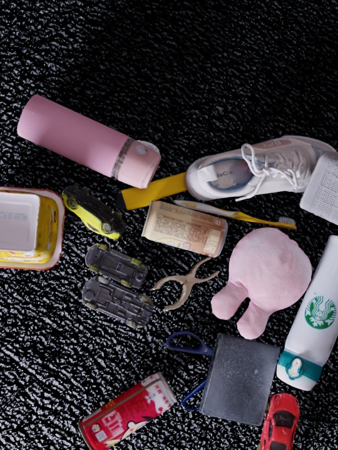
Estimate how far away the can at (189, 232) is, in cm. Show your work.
Edge pixels: (146, 218), (225, 240)
Real size across the view ≈ 11.9 cm
Size in pixels = sqrt((225 - 146)^2 + (240 - 218)^2) = 82 px
Focal length ≈ 570 px
Depth = focal length * real size / size in pixels = 570 * 11.9 / 82 = 82.7 cm
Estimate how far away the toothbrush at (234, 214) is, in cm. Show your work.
Edge pixels: (174, 203), (295, 224)
Real size across the view ≈ 18.5 cm
Size in pixels = sqrt((295 - 174)^2 + (224 - 203)^2) = 123 px
Depth = focal length * real size / size in pixels = 570 * 18.5 / 123 = 85.7 cm
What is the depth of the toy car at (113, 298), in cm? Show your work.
Edge pixels: (83, 286), (151, 316)
Real size across the view ≈ 10.7 cm
Size in pixels = sqrt((151 - 83)^2 + (316 - 286)^2) = 74 px
Depth = focal length * real size / size in pixels = 570 * 10.7 / 74 = 82.4 cm
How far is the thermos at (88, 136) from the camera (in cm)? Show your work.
Edge pixels: (21, 114), (156, 171)
Real size across the view ≈ 21.1 cm
Size in pixels = sqrt((156 - 21)^2 + (171 - 114)^2) = 147 px
Depth = focal length * real size / size in pixels = 570 * 21.1 / 147 = 81.8 cm
